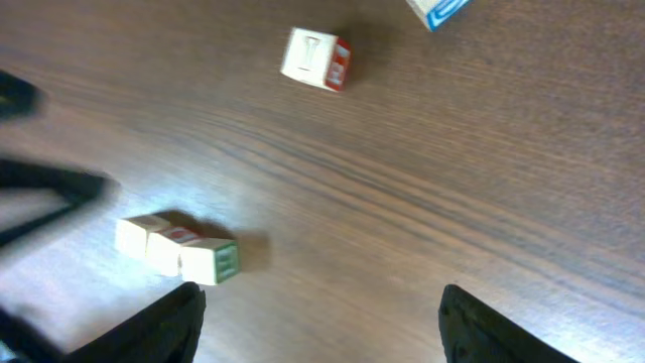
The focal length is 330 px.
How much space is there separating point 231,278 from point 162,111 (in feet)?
0.54

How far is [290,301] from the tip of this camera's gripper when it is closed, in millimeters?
179

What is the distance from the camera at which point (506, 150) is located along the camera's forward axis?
193 millimetres

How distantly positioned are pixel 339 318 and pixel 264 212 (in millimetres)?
100

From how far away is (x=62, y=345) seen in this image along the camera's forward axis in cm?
40.1

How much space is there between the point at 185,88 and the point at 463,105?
8.98 inches

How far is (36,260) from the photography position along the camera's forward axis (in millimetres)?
410

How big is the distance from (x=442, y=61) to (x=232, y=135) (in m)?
0.17

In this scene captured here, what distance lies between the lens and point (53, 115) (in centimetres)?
37.2

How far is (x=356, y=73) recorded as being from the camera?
226 mm

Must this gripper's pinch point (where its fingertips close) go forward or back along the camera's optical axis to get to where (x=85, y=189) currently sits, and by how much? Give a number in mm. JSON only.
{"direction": "forward", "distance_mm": 35}

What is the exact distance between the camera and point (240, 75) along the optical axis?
10.43 inches

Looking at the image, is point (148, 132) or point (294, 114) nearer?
point (294, 114)

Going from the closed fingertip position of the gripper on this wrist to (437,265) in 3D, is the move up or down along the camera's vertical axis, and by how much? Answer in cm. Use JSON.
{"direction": "down", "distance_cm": 2.1}

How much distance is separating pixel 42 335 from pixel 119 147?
291 millimetres

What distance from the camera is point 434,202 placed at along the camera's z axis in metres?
0.21

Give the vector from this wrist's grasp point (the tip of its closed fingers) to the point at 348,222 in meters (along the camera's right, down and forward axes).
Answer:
(0.021, -0.005, 0.142)

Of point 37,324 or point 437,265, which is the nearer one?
point 437,265

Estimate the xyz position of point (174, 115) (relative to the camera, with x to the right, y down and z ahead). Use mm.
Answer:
(-132, -59, 297)

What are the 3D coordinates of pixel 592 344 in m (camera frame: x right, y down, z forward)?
(0.153, 0.092, 0.182)

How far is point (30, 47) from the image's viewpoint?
1.251ft

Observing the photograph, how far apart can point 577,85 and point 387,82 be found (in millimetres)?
105

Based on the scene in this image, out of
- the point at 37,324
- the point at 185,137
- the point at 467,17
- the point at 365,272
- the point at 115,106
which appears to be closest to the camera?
the point at 467,17

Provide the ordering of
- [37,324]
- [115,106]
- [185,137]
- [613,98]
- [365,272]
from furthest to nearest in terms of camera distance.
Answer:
[37,324] → [115,106] → [185,137] → [365,272] → [613,98]

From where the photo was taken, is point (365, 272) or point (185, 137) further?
point (185, 137)

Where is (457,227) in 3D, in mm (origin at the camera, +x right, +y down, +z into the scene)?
(87, 30, 207)

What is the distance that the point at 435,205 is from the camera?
8.31 inches
